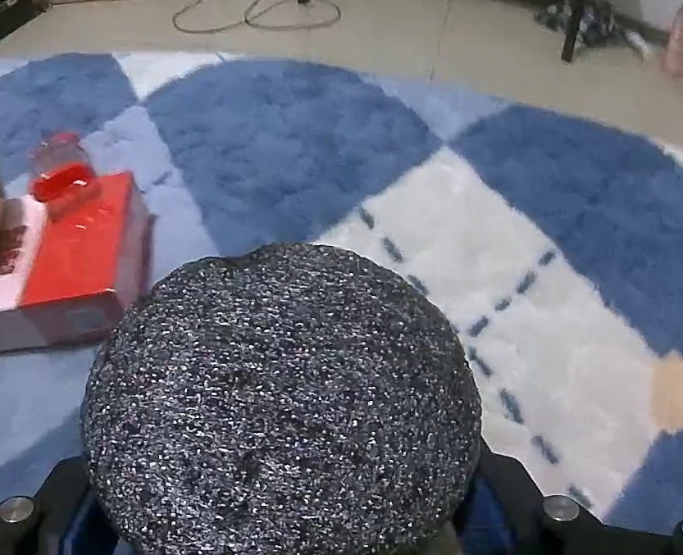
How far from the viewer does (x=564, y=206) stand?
18.0 centimetres

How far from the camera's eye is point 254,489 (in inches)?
2.74

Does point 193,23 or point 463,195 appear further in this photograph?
point 193,23

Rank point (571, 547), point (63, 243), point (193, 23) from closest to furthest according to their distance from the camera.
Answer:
point (571, 547) → point (63, 243) → point (193, 23)

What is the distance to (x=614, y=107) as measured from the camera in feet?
3.812

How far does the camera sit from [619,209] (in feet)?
0.596

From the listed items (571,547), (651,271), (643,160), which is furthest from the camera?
(643,160)

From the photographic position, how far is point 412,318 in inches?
3.56

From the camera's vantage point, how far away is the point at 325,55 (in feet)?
3.961

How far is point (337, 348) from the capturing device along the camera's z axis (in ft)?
0.274

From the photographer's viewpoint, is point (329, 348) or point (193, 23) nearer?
point (329, 348)

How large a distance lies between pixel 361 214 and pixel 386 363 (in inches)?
3.83

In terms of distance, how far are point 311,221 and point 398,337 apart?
9.3 centimetres

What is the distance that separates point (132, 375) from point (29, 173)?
0.558 ft

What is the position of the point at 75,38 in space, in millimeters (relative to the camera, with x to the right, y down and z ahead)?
(-829, -779, 1311)

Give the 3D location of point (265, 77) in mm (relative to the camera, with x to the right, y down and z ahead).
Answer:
(-36, -99, 232)

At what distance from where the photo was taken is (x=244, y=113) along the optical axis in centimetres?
21.3

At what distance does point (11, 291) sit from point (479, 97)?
0.690 ft

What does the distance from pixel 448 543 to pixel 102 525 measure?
86mm

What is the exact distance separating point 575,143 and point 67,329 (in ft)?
0.709

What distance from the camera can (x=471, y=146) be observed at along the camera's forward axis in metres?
0.199

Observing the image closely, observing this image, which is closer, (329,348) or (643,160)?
(329,348)

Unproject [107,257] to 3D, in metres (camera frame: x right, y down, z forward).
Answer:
(-0.068, -0.006, 0.136)
